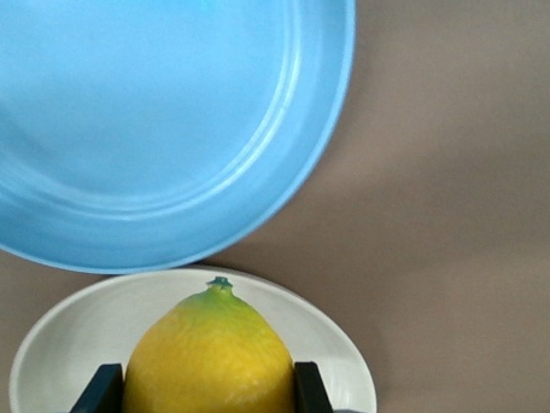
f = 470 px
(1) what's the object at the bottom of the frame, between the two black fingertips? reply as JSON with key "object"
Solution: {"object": "lemon"}
(2) The yellow lemon near (206, 343) is how far from the beige plate near (69, 343) (centimeters)? No need to be exact. Number only.
Solution: 14
(3) The blue plate near (93, 75) is how far from the camera (centimeters)? No need to be exact. Number only.
Solution: 19
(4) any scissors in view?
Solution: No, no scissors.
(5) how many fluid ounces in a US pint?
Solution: A US pint is 16 US fluid ounces.
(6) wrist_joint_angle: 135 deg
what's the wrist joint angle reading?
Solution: 135 degrees
(7) So how far is the blue plate near (93, 75) from the point at (168, 364) (centimeters)? No need to be exact. Number only.
Solution: 12
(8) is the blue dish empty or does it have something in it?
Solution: The blue dish looks empty in the part that's visible.
(9) Can you tell if the yellow lemon near (206, 343) is closer to the camera than the beige plate near (69, 343)? True or false?
Solution: True
